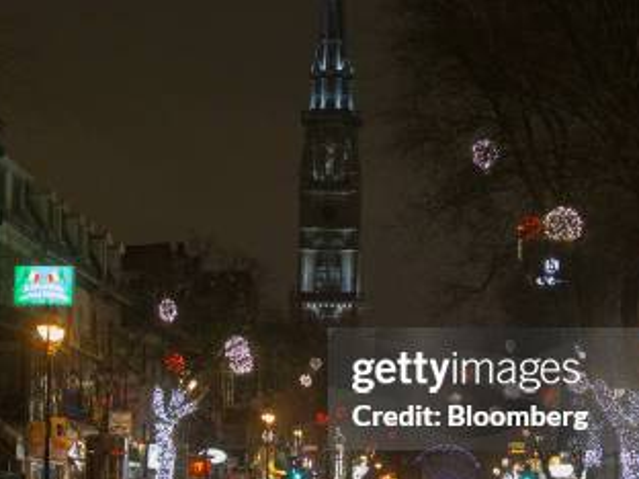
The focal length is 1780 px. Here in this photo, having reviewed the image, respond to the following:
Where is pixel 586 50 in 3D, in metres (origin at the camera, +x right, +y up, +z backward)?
(5.67, 4.02, -38.20)

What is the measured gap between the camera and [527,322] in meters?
67.1

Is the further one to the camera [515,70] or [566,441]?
[566,441]

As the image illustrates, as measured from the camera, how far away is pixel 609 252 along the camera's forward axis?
39.1m

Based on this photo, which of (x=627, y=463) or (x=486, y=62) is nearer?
(x=486, y=62)

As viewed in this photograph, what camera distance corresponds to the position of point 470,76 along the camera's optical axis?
40730mm

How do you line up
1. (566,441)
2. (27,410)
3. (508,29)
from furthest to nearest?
(566,441) > (27,410) > (508,29)

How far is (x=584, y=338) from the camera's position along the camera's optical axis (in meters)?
52.1

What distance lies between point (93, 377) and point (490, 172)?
35569mm

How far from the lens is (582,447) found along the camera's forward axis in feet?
213

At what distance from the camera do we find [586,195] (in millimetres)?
38186

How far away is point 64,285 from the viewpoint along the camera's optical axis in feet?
195

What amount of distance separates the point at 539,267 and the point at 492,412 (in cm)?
2924

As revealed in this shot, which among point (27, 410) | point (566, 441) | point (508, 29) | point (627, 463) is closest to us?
point (508, 29)

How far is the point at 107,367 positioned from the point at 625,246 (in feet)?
141

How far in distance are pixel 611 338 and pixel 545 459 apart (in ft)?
65.4

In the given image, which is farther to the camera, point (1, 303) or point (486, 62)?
point (1, 303)

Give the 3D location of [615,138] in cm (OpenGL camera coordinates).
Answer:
(599, 205, -3649)

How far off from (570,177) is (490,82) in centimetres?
287

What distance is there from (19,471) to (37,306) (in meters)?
7.45

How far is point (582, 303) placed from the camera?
164ft

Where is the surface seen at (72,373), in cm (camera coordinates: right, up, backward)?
(-963, -524, -6902)

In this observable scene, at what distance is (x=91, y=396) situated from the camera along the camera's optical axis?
72229 mm
